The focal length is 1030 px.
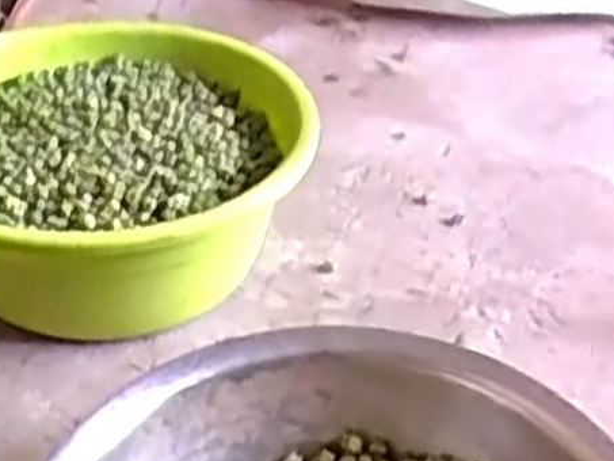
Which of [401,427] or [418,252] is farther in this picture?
[418,252]

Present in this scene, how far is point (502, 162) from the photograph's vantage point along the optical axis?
136.0 cm

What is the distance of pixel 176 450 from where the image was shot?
0.837 meters

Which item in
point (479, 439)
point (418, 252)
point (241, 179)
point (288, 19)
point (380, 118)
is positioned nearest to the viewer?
point (479, 439)

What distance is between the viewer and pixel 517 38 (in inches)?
66.30

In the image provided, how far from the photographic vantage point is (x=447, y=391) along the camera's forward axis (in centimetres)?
85.6

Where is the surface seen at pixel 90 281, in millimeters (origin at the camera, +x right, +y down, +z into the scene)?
(-199, 47, 948)

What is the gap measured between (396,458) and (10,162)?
48.2 cm

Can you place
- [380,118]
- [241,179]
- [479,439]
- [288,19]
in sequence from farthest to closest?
[288,19] > [380,118] > [241,179] > [479,439]

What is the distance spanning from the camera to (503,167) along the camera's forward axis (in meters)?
1.349

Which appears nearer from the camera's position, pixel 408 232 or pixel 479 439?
pixel 479 439

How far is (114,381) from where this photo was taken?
1009 mm

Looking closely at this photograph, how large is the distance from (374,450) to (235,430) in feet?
0.393

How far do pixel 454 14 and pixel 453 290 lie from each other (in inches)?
28.80

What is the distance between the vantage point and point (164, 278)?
3.141ft

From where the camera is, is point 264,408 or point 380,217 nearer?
point 264,408

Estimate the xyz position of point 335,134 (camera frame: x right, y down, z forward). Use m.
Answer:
(0.037, -0.125, 1.350)

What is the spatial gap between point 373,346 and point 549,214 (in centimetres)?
50.1

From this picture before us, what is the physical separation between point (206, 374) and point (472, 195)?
55.5 centimetres

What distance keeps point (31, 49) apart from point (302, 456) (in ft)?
1.958

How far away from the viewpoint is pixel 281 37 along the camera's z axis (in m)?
1.599

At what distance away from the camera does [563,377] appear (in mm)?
1037

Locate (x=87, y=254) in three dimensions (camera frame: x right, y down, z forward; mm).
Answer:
(-192, 21, 905)
